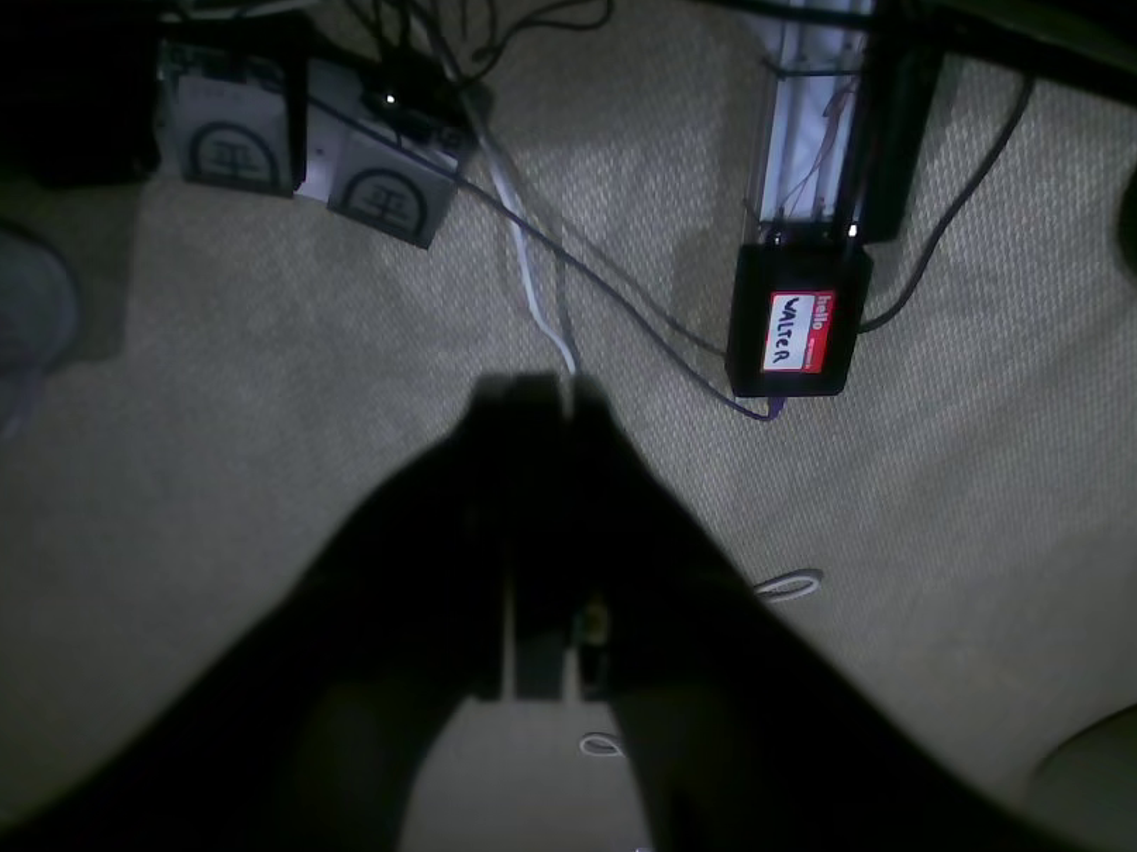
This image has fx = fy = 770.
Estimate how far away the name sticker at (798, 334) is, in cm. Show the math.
Physical size ≈ 7.2 cm
Edges: (793, 374), (804, 290)
Size in the image = √((804 − 793)² + (374 − 290)²) = 85 px
Distance = focal length × physical size ÷ size in the image = 770 × 7.2 ÷ 85 = 65.2 cm
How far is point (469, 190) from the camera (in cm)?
65.9
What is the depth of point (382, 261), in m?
0.70
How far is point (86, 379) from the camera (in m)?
0.79
